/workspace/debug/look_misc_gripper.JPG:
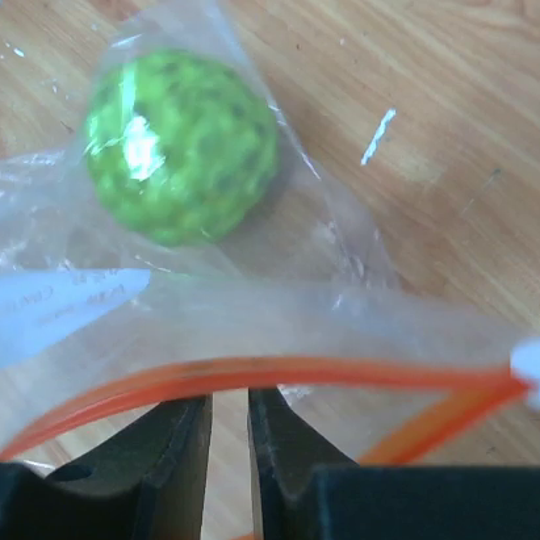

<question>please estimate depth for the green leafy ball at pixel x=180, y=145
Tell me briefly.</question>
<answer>Estimated at 0.185 metres.</answer>
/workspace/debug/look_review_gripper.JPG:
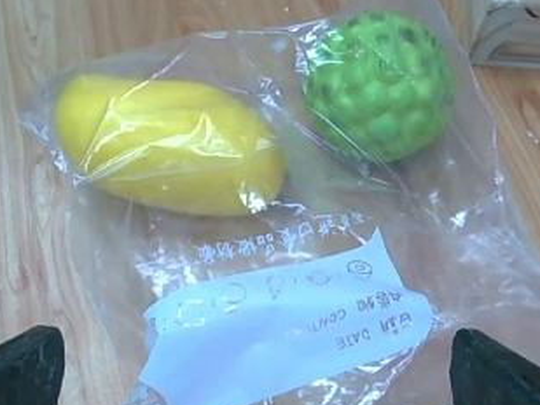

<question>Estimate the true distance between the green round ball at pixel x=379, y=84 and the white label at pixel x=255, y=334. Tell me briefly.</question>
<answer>Roughly 0.141 metres in a straight line.</answer>
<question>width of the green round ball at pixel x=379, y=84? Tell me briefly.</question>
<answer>Something like 0.072 metres.</answer>
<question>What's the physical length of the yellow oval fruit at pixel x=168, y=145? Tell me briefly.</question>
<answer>Best guess, 0.111 metres.</answer>
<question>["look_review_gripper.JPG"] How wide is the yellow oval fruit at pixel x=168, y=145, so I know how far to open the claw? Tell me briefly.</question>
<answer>I'd put it at 0.061 metres.</answer>
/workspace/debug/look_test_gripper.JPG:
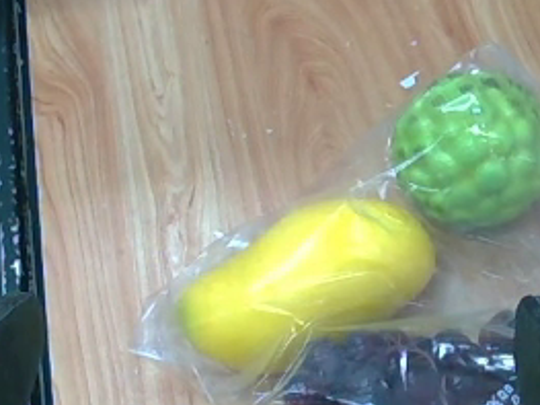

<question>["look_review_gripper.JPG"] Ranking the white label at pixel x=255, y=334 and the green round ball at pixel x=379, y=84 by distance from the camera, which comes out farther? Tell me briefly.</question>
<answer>The green round ball is farther.</answer>
